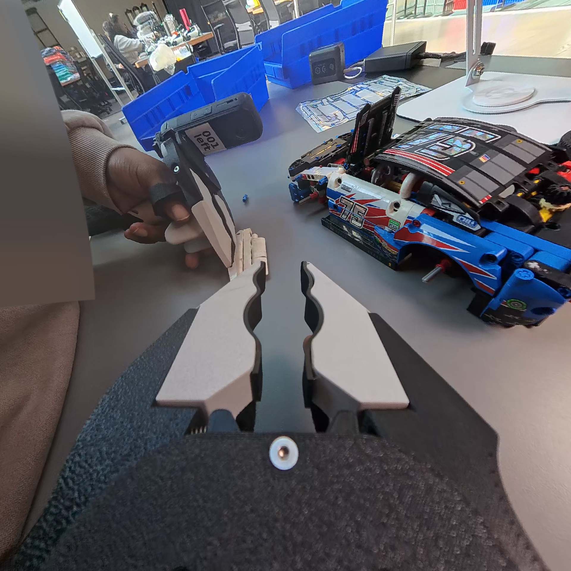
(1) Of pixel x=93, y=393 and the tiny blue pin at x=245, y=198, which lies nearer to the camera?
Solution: pixel x=93, y=393
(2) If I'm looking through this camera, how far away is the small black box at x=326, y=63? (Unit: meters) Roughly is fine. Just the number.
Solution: 0.55
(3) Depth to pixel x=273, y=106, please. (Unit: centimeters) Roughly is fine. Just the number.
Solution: 57
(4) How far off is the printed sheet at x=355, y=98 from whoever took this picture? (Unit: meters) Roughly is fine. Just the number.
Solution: 0.47
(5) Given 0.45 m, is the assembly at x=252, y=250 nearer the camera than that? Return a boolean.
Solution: true
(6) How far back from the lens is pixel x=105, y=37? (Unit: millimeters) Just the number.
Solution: 2129
